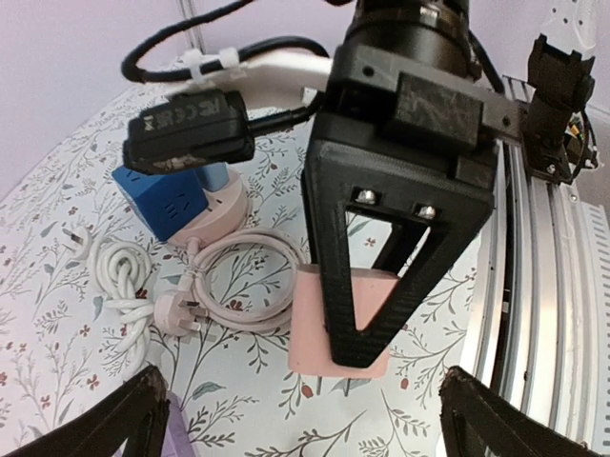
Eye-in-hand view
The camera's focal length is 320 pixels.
Query: I want to know how far the surface at (314,139) is from the camera. Answer in a sentence.
Result: Seen from the camera, the surface at (314,139) lies at a depth of 10.0cm.
Query: how far apart the surface at (399,30) and the pink plug seen at (176,314)
Answer in a sentence. Not visible? Then just say none.
Result: The pink plug seen at (176,314) lies at a distance from the surface at (399,30) of about 23.2cm.
Query: What's the depth to the surface at (376,67)? Tell me briefly.
Result: The surface at (376,67) lies at roughly 8.4cm from the camera.
